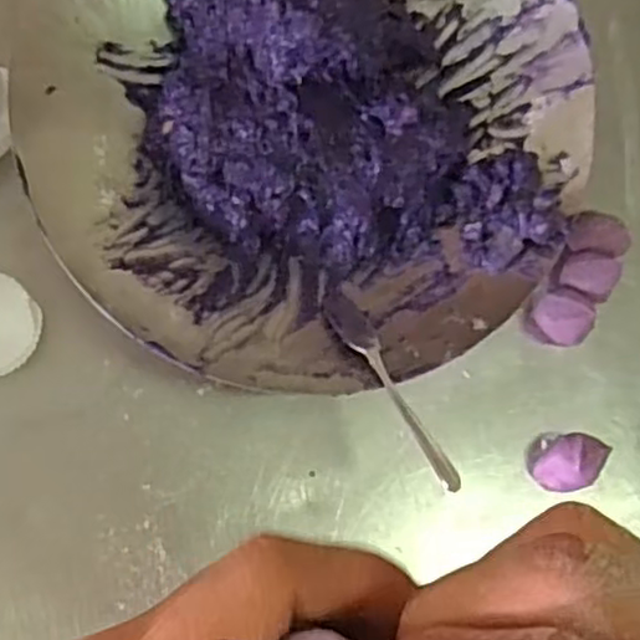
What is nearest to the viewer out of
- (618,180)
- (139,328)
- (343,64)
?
(139,328)

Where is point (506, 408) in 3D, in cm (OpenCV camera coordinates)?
(11.4, 5.7, 52.1)

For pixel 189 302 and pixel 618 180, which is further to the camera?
pixel 618 180

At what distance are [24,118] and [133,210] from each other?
0.075 meters

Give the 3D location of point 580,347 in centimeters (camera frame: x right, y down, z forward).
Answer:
(16.0, 2.0, 53.3)

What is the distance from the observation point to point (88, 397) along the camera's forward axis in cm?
46.5

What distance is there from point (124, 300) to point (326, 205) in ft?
0.412

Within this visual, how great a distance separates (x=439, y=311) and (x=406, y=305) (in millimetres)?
19

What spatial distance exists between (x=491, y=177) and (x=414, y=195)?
4.5 centimetres

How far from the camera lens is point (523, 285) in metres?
0.471

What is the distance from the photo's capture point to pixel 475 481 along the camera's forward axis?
1.666ft

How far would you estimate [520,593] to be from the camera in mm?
139

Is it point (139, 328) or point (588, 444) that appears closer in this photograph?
point (139, 328)

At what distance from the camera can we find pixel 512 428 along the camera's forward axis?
0.519 meters

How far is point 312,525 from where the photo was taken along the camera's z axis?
48.1 cm

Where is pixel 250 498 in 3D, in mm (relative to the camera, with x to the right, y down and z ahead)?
(-42, 107, 477)

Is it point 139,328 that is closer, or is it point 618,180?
point 139,328

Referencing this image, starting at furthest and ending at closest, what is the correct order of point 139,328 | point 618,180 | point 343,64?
point 618,180 → point 343,64 → point 139,328

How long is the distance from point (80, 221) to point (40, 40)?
10.0 cm

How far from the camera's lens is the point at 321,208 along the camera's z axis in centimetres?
47.5

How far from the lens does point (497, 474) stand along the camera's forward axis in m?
0.511

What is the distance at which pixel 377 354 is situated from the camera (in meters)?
0.446

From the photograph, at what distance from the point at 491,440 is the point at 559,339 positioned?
7.2cm
